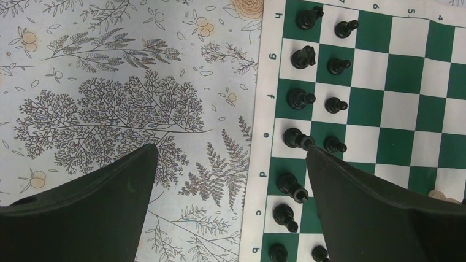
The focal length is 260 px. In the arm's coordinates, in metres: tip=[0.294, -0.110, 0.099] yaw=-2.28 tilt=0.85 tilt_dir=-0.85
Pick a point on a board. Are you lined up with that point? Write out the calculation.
Board: at (414, 127)
Spot straight below the gripper: (218, 134)
Offset right in the picture ≈ 0.201 m
Offset up in the picture ≈ 0.005 m
Picture right, in the arm's axes = (cos(yaw), sin(yaw)) = (cos(-2.28), sin(-2.28)) = (-0.651, -0.759)
Picture up, in the arm's axes = (-sin(yaw), cos(yaw)) = (0.759, -0.651)
Move = offset right × picture right + offset up × picture up = 0.201 × (-0.651, -0.759) + 0.005 × (0.759, -0.651) = (-0.127, -0.156) m
New position = tip + move = (0.294, -0.110) + (-0.127, -0.156) = (0.167, -0.266) m
Length of the move = √((-0.127)² + (-0.156)²) = 0.201 m
Lined up (within 0.02 m)? 0.201 ≥ 0.02, so no
